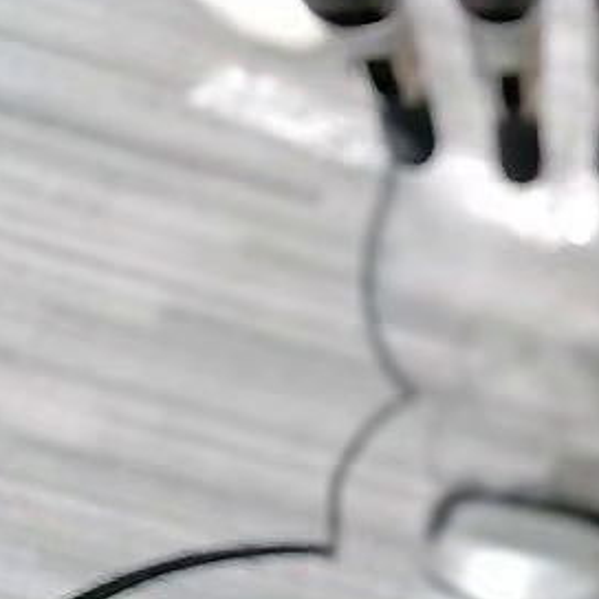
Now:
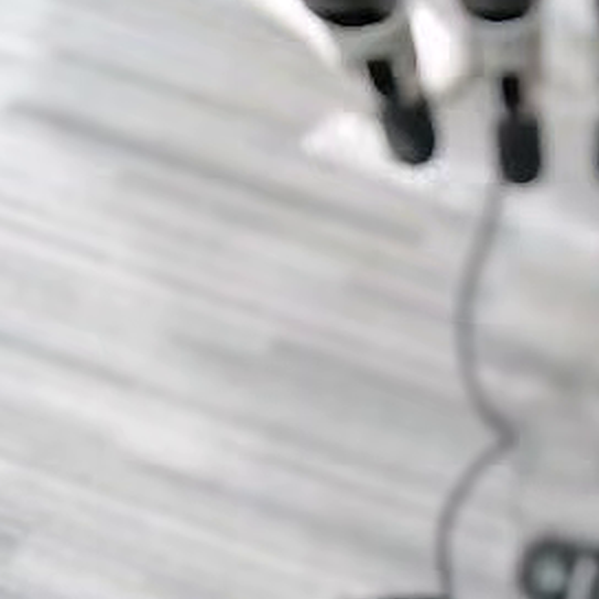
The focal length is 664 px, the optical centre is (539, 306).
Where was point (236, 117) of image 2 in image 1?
[112, 71]
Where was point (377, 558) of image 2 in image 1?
[284, 522]
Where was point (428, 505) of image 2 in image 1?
[325, 463]
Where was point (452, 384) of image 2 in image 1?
[357, 345]
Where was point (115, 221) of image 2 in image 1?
out of view
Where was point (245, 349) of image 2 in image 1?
[134, 318]
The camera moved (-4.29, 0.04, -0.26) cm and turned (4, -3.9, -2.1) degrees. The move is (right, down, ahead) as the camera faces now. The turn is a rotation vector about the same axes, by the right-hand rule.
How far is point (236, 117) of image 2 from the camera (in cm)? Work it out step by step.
Same point in image 1: (112, 71)
Lens distortion: small
Corrected for the turn = (112, 71) rotated by (-4, 3.9, 2.1) degrees = (189, 116)
Disparity in x = 189 - 236 = -47 px
Pixels from centre = 189 - 539 = -350 px
Depth = (focal length * move right - pixels from centre * move ahead) / disparity = (664 * (-4.29) - (-350) * (-0.26)) / (-47) = (-2848.56 - 91) / (-47) = -2939.56 / (-47) = 62.5 cm
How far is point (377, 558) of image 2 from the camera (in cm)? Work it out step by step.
Same point in image 1: (284, 522)
Lens distortion: small
Corrected for the turn = (284, 522) rotated by (-4, 3.9, 2.1) degrees = (321, 560)
Disparity in x = 321 - 377 = -56 px
Pixels from centre = 321 - 539 = -218 px
Depth = (focal length * move right - pixels from centre * move ahead) / disparity = (664 * (-4.29) - (-218) * (-0.26)) / (-56) = (-2848.56 - 56.68) / (-56) = -2905.24 / (-56) = 51.9 cm
